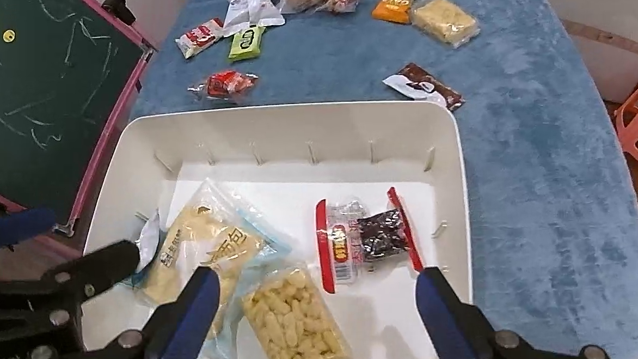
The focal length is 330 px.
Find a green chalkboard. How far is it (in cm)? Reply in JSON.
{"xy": [57, 62], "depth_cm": 51.9}
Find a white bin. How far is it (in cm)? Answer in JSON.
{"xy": [287, 158], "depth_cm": 34.0}
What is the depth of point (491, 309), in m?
0.250
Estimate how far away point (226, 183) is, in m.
0.351
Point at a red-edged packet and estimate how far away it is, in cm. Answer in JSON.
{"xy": [354, 241], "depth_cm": 28.5}
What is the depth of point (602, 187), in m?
0.268
